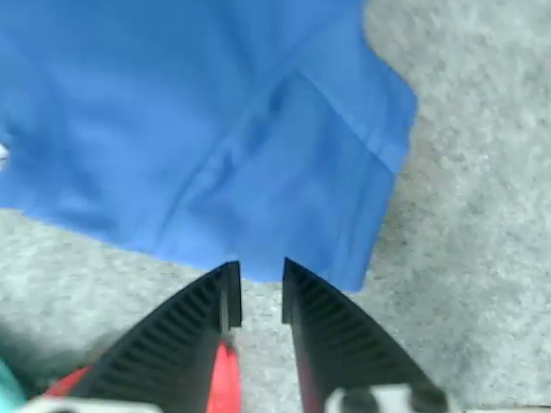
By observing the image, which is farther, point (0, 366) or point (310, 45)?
point (0, 366)

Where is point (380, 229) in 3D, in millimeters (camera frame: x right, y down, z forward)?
(52, 11, 212)

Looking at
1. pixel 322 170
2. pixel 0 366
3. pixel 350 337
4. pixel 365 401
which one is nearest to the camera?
pixel 365 401

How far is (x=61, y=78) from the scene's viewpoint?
0.187 metres

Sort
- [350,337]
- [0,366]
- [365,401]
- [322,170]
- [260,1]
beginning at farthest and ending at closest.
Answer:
1. [0,366]
2. [322,170]
3. [260,1]
4. [350,337]
5. [365,401]

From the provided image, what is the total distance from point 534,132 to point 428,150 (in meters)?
0.047

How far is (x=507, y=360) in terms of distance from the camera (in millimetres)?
237

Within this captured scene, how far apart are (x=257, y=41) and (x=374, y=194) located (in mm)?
89

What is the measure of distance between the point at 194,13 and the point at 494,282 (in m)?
0.194

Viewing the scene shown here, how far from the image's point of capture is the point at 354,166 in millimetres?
201

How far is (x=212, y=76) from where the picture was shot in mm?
185

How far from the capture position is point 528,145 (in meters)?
0.196

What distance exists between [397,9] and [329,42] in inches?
1.19

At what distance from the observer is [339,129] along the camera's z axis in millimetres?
194

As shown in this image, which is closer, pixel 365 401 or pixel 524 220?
pixel 365 401

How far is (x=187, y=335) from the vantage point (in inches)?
3.89

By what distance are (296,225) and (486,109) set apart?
0.101 meters

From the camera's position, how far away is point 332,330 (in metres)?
0.100

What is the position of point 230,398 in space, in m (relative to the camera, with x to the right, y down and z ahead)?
(-0.024, 0.104, 0.231)

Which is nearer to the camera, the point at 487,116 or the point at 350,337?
the point at 350,337

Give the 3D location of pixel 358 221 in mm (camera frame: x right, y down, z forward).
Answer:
(41, 8, 211)

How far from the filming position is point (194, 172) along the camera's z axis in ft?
0.664

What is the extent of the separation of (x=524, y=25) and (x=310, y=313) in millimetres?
156
